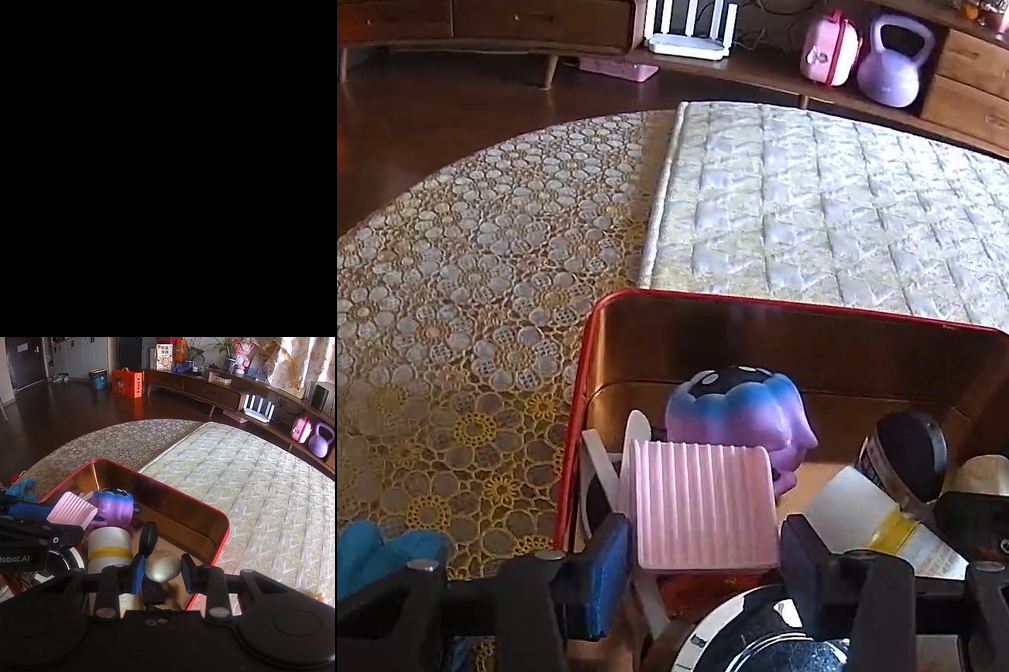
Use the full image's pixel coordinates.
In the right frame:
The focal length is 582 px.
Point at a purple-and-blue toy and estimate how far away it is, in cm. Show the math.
Location: (737, 407)
Endpoints: (681, 383), (810, 450)
Size in pixels = √((810 − 681)² + (450 − 383)²) = 145 px
True size ≈ 5.1 cm
Depth = focal length × true size / size in pixels = 582 × 5.1 / 145 = 20.5 cm
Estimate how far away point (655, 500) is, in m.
0.16
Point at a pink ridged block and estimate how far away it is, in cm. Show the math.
Location: (704, 502)
Endpoints: (626, 506), (776, 509)
Size in pixels = √((776 − 626)² + (509 − 506)²) = 150 px
True size ≈ 4.2 cm
Depth = focal length × true size / size in pixels = 582 × 4.2 / 150 = 16.3 cm
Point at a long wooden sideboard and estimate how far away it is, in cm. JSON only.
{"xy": [527, 21], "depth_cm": 139.5}
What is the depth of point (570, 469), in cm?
15.6
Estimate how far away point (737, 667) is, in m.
0.14
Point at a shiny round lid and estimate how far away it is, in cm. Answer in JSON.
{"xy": [767, 645], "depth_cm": 14.3}
